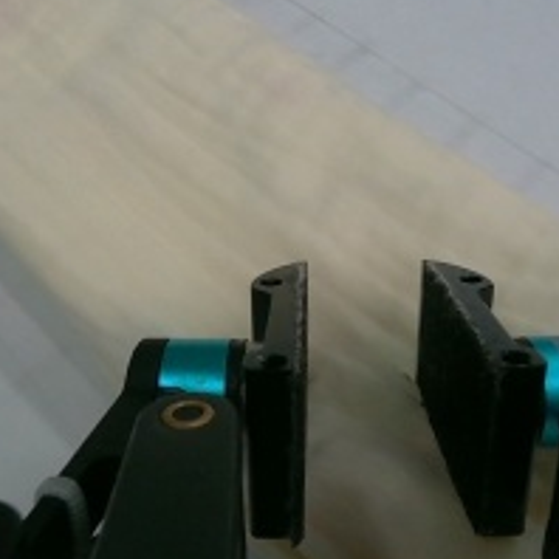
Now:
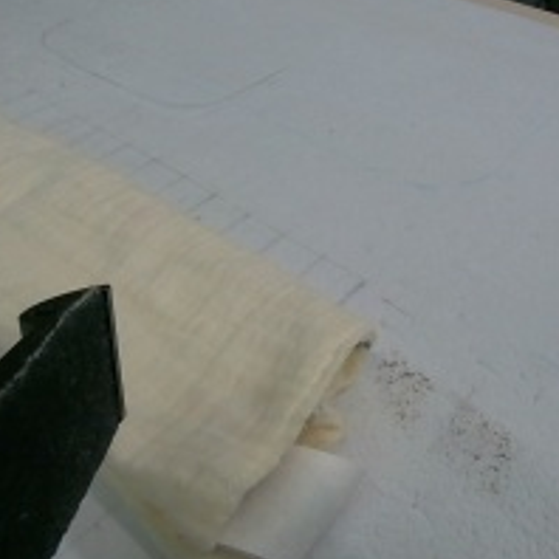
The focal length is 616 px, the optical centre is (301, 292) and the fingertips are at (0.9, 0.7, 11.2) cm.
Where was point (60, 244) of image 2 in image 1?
[167, 143]
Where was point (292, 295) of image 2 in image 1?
out of view
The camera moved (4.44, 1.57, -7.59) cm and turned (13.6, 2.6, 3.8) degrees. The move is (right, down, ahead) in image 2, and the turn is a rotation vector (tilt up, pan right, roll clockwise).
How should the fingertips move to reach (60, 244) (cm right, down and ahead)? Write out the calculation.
In image 1: (167, 143)
Lens distortion: small
Corrected for the turn = (167, 143) rotated by (-13.6, -2.6, -3.8) degrees = (137, 301)
Parallax in x = 137 − 60 = 77 px
Pixels from centre = 137 − 301 = -164 px
Depth = (focal length × move right − pixels from centre × move ahead) ÷ parallax = (616 × 4.44 − (-164) × (-7.59)) ÷ 77 = (2735.04 − 1244.76) ÷ 77 = 1490.28 ÷ 77 = 19.4 cm
Right of the camera = (x − centre x) × depth ÷ focal length = (60 − 301) × 19.4 ÷ 616 = -7.6 cm
Down from the camera = (y − centre y) × depth ÷ focal length = (244 − 292) × 19.4 ÷ 616 = -1.5 cm
Offset = (right, down, depth) − fingertips = (-7.6, -1.5, 19.4) − (0.9, 0.7, 11.2) = (-8.5, -2.2, 8.2) cm
Between the fingers? no
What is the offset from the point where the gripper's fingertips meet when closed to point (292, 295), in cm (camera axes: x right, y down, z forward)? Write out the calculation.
In image 1: out of view, so can't triangulate
Estimated depth ≈ 18.8 cm
Right of the camera = (x − centre x) × depth ÷ focal length = (292 − 301) × 18.8 ÷ 616 = -0.3 cm
Down from the camera = (y − centre y) × depth ÷ focal length = (295 − 292) × 18.8 ÷ 616 = 0.1 cm
Offset = (right, down, depth) − fingertips = (-0.3, 0.1, 18.8) − (0.9, 0.7, 11.2) = (-1.2, -0.6, 7.6) cm
Between the fingers? no
